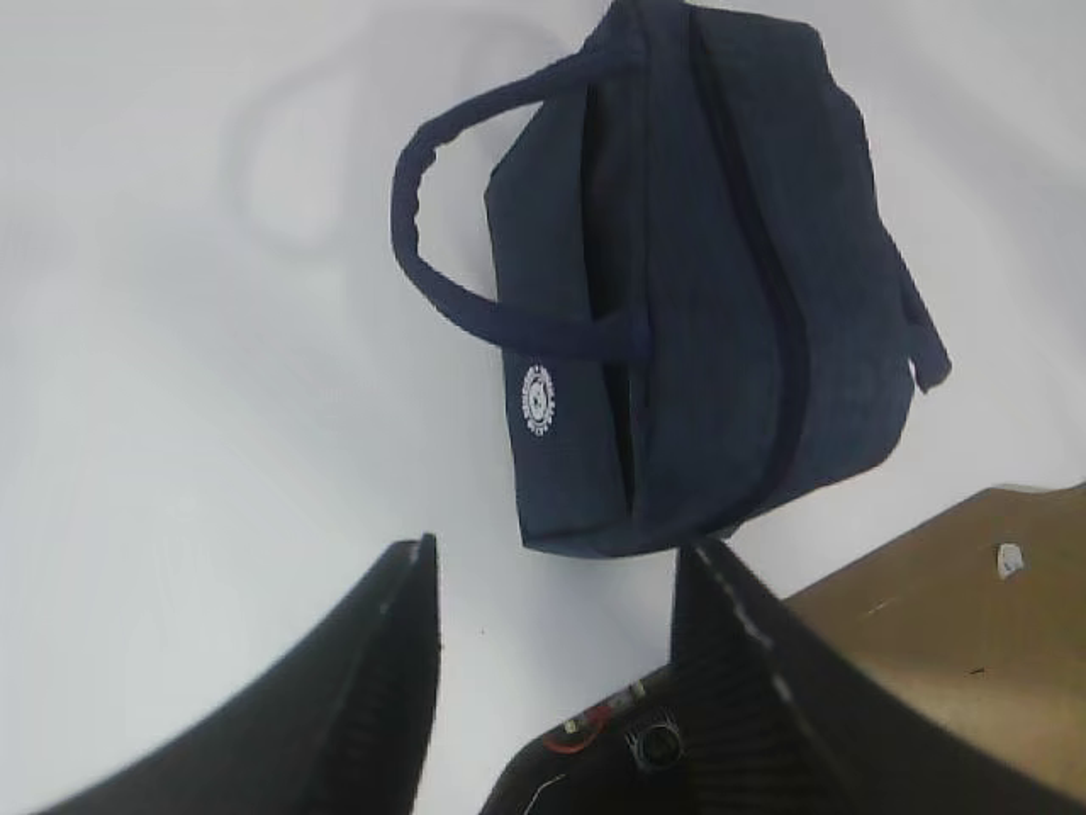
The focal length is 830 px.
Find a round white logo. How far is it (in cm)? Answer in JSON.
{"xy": [537, 391], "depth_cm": 39.3}
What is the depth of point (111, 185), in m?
0.47
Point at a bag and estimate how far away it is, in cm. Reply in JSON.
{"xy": [710, 323], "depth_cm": 29.2}
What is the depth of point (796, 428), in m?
0.30
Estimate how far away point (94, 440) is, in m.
0.43
